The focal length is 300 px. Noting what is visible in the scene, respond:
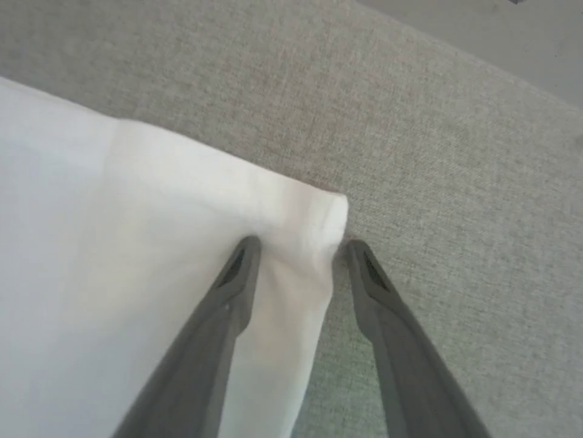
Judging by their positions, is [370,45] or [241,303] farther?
[370,45]

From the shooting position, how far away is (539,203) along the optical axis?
0.401ft

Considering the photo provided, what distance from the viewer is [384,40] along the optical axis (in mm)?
122

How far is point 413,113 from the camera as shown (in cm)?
12.0

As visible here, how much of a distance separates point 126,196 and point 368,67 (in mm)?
107

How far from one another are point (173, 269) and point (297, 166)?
0.060 metres

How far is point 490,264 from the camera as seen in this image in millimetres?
120

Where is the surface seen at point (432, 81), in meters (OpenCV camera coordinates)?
(0.058, -0.056, 0.122)

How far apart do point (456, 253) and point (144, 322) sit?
123mm

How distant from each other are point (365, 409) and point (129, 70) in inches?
6.30

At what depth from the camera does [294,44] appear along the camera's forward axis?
11.9cm

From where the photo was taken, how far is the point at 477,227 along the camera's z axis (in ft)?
0.396

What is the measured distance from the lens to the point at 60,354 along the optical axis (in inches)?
4.12

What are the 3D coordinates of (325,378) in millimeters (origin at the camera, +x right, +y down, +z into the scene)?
(13, 60, 112)

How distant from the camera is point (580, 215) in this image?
12.2cm

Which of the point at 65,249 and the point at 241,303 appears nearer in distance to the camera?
the point at 241,303

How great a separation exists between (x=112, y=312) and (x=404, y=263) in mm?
112

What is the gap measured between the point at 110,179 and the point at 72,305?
0.048 metres

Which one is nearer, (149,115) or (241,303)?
(241,303)

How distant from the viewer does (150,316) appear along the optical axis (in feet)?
0.363

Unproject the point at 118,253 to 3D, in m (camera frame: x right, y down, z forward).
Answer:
(-0.065, 0.013, 0.112)
